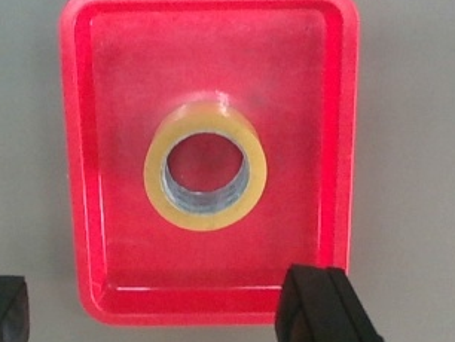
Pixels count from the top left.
width of the tape roll - 10.8 cm
the tape roll at pixel (188, 208) → the red tray at pixel (255, 60) length - 15.2 cm
